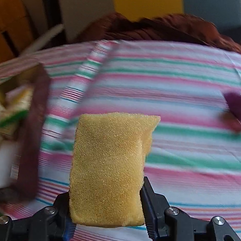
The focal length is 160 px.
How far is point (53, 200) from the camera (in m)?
0.175
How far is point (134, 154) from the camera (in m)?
0.087
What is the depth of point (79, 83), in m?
0.304
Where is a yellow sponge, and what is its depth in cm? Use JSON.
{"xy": [111, 167], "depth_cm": 8.5}
